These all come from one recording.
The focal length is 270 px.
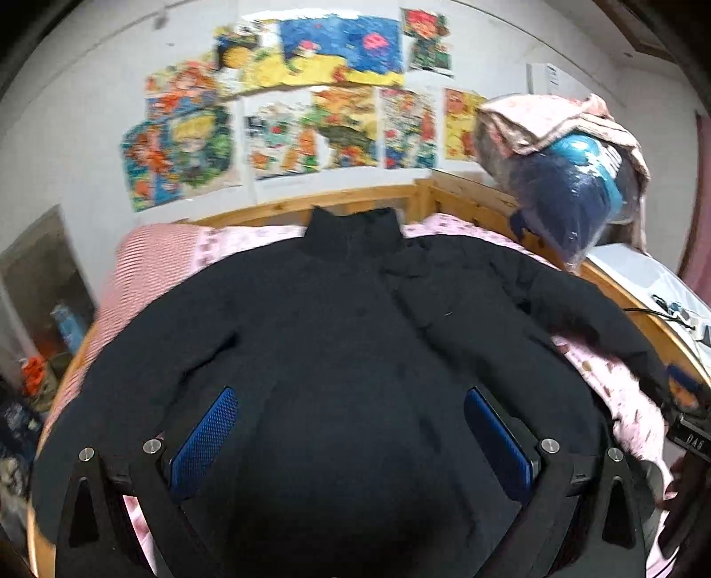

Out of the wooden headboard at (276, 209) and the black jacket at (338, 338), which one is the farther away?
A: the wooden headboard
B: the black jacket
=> A
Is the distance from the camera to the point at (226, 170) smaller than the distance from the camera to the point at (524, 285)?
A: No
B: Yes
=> A
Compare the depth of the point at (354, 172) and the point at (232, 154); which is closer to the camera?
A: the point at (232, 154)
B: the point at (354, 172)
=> A
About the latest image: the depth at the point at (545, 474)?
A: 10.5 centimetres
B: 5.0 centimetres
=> B
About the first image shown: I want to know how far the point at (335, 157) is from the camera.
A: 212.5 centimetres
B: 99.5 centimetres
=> B
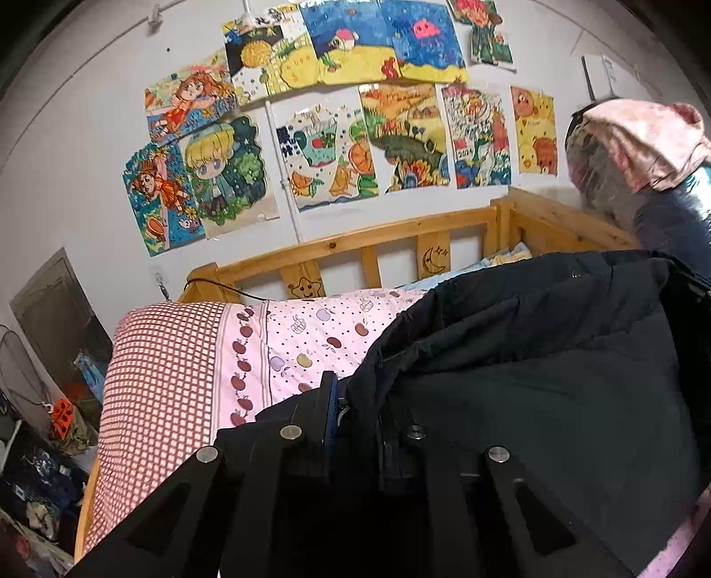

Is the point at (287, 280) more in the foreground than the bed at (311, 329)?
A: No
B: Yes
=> A
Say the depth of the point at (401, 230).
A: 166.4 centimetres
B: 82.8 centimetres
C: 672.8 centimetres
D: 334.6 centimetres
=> B
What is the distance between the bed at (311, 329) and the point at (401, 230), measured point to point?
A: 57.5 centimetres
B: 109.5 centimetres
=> A
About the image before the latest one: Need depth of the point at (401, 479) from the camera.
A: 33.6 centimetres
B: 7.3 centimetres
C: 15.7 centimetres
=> C
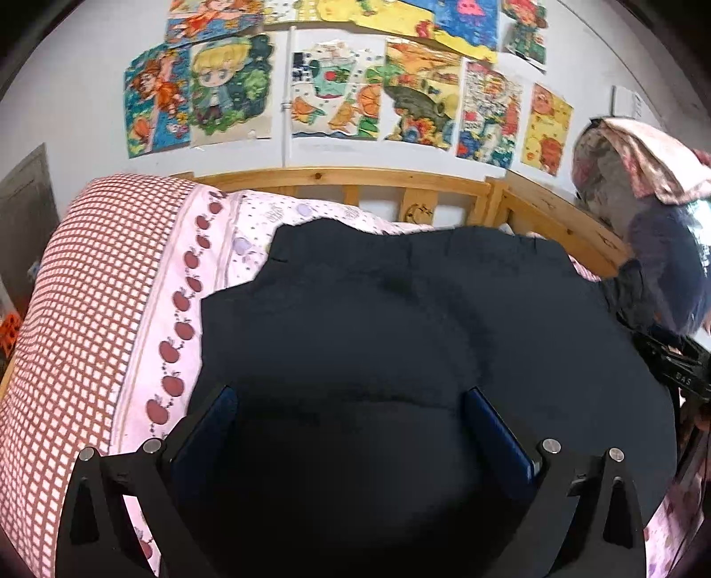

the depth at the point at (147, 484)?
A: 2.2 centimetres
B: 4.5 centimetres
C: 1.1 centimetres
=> B
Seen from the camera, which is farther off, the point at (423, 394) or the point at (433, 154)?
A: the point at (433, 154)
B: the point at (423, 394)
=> A
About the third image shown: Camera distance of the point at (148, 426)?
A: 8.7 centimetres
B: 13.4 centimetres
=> B
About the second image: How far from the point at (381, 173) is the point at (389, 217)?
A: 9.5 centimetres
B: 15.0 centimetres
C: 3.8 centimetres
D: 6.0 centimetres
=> B
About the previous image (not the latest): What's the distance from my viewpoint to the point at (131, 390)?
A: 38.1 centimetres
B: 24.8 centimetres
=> B
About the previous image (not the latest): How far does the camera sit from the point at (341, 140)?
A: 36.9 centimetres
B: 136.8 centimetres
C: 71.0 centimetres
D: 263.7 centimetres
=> C
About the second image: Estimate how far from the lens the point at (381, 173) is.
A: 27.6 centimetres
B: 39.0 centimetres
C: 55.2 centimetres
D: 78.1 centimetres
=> D
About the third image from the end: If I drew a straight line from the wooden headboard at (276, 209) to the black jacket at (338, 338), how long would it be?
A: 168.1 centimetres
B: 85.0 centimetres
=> B
